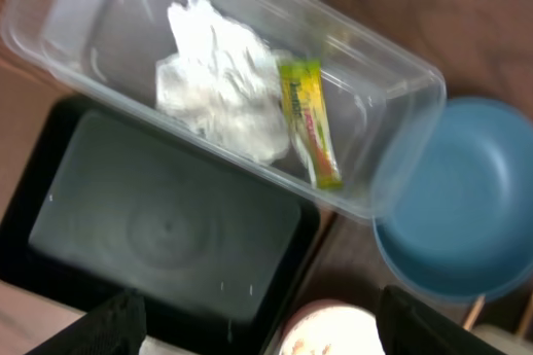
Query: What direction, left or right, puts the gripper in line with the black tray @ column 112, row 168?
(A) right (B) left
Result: B
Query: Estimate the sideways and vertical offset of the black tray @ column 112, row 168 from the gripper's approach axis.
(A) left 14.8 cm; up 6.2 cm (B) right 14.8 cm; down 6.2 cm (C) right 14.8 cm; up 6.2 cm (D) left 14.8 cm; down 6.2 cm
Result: D
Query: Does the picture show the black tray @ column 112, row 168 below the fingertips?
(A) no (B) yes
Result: A
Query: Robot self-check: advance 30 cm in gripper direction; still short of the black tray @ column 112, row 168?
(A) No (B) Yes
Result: A
